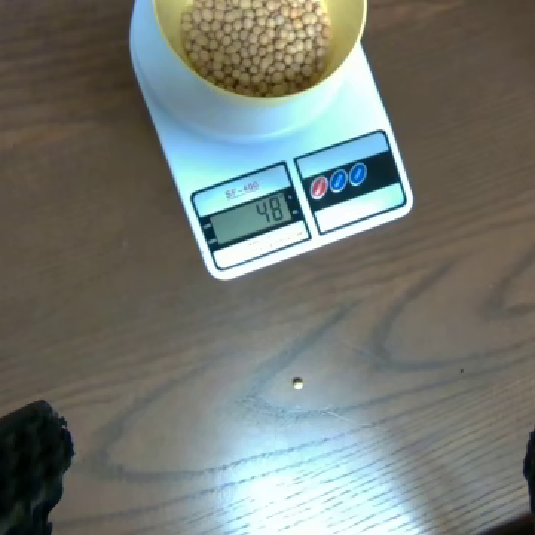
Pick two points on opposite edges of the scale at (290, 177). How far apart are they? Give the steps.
Physical span ≈ 15.2 cm
Edge pixels: (162, 147), (370, 73)
Span in the image = √((370 − 162)² + (147 − 73)²) = 221 px
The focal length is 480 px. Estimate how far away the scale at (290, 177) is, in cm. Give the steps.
Depth = focal length × physical span ÷ span in the image = 480 × 15.2 ÷ 221 = 33.0 cm
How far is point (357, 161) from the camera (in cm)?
33.5
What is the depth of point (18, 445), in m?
0.080
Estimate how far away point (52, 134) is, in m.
0.330
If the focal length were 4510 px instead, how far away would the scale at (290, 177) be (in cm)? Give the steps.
Depth = focal length × physical span ÷ span in the image = 4510 × 15.2 ÷ 221 = 310.2 cm
